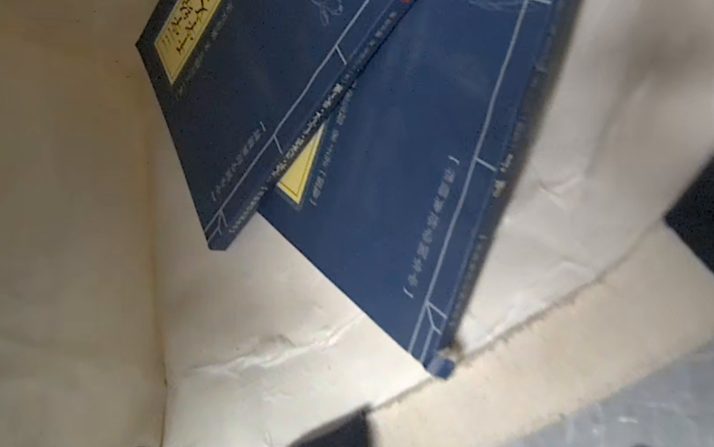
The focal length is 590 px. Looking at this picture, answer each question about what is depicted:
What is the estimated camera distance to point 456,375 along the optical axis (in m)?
0.20

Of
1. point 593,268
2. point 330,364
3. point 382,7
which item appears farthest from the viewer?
point 330,364

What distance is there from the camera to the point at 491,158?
181 mm

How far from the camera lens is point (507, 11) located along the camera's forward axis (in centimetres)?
17.5

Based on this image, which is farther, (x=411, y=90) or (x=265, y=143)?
(x=265, y=143)

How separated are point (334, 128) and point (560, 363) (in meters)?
0.11

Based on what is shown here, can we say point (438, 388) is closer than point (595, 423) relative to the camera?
No

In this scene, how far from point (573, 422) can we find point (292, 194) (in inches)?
4.96

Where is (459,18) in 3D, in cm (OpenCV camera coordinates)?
(3.4, -6.3, 18.5)

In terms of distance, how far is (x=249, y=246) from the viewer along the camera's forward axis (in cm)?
26.1

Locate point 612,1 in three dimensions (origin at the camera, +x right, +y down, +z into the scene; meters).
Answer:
(0.073, -0.059, 0.160)

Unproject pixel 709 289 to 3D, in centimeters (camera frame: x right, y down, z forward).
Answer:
(9.0, 1.5, 15.2)

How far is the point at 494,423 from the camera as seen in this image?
0.19 meters

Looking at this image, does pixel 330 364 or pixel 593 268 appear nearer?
pixel 593 268

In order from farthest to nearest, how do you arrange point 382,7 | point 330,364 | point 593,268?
point 330,364, point 382,7, point 593,268

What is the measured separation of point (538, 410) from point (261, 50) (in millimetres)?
165

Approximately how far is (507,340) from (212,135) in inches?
6.13

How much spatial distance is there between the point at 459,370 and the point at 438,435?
23mm

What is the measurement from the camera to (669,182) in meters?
0.16

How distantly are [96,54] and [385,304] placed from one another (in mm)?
209

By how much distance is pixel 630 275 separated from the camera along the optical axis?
0.541 feet

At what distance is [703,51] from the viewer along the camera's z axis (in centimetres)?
14.6

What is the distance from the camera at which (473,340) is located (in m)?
0.20
